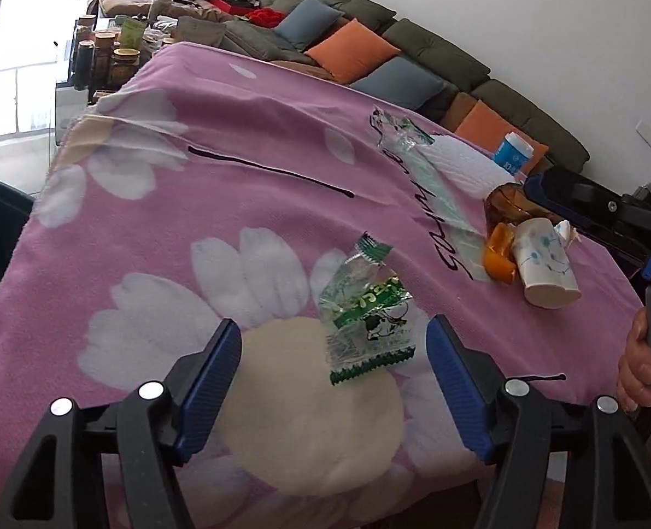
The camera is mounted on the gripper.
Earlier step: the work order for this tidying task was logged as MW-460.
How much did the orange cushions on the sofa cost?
Can't tell from the photo.
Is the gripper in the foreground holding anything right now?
No, its two jaws are open with nothing gripped between them.
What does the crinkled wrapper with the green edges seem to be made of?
It seems to be made of thin, clear plastic film with green printing.
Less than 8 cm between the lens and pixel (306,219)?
no
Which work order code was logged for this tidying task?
MW-460
